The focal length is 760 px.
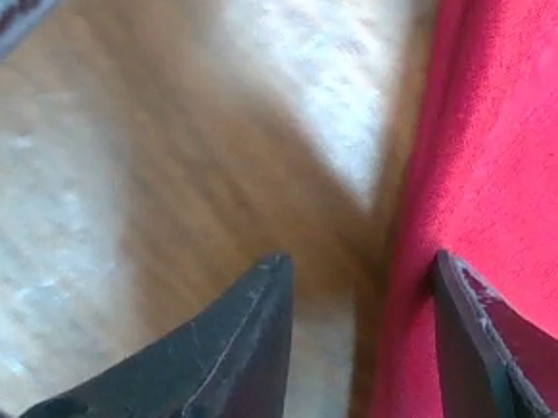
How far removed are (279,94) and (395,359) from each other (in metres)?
0.062

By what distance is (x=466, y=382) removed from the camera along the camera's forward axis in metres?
0.095

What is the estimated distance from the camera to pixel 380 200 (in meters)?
0.159

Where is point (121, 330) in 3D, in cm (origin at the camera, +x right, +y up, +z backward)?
(-3.1, -2.4, -15.8)

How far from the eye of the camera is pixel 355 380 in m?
0.168

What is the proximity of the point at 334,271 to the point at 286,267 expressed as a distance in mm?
22

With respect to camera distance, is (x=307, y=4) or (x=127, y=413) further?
(x=307, y=4)

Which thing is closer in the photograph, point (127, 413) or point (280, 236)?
point (127, 413)

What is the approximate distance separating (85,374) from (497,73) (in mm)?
104

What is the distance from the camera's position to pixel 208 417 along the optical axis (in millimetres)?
77

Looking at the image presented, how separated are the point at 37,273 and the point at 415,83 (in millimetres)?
84

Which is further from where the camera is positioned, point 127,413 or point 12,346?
point 12,346

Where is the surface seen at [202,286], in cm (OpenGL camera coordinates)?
(-1.5, -1.6, -15.8)

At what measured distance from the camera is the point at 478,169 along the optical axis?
15.5cm

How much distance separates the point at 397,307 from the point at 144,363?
0.082 metres

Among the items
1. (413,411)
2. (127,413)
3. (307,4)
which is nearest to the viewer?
(127,413)

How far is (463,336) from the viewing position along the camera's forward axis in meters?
0.097

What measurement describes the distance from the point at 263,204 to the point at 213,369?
0.071 metres

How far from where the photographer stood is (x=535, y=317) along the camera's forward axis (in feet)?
0.551

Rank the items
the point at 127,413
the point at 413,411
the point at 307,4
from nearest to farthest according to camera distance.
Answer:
the point at 127,413
the point at 307,4
the point at 413,411

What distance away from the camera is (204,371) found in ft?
0.284

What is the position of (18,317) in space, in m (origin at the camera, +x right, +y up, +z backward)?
(-0.050, -0.021, -0.155)

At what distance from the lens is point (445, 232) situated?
0.519 feet
